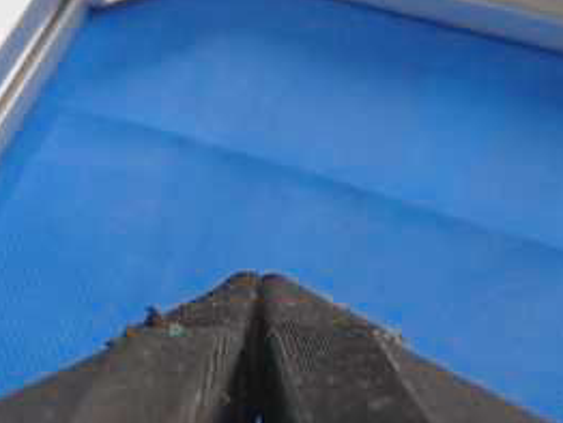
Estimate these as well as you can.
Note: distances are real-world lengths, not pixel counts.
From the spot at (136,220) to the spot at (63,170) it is 21 millimetres.
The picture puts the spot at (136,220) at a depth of 284 millimetres.
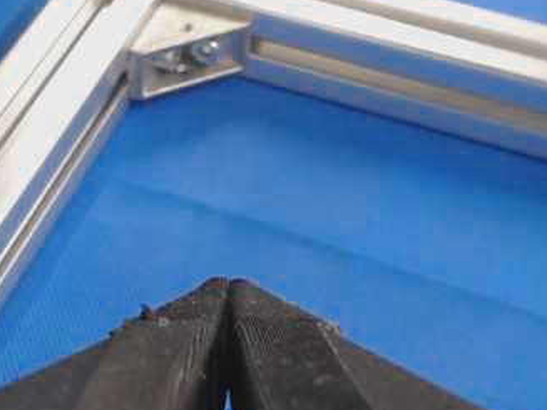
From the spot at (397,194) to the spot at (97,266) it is 91 millimetres.
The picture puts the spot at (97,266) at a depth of 282 millimetres.
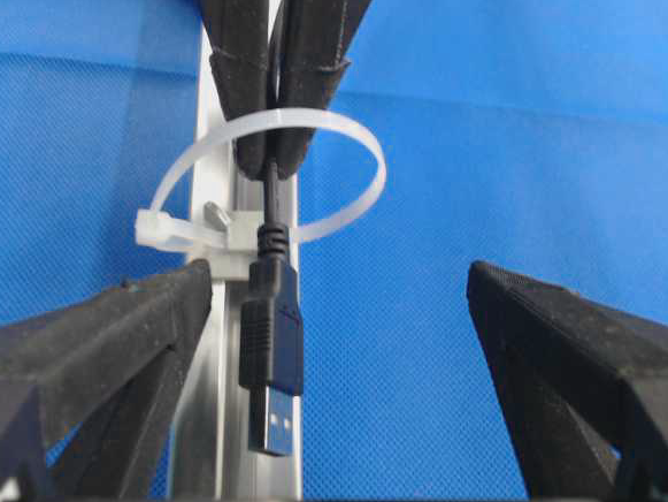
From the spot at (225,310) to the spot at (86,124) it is 93 millimetres.
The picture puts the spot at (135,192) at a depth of 221 millimetres.
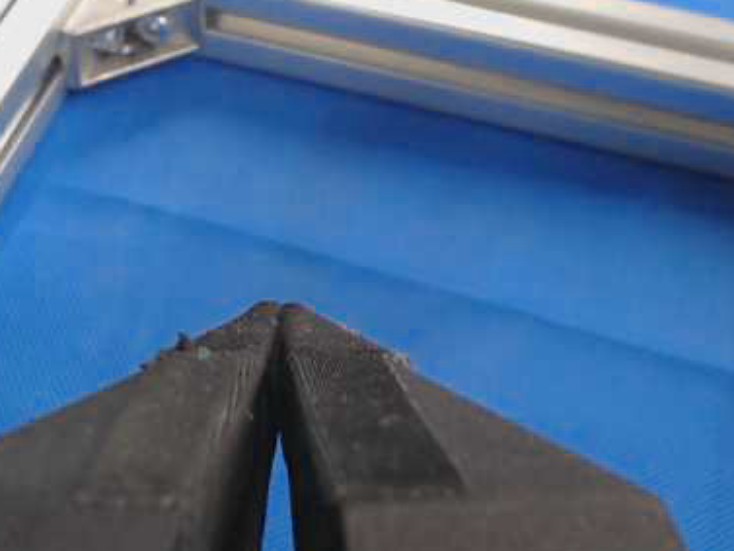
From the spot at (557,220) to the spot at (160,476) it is 238 millimetres.
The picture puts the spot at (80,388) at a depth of 261 millimetres.
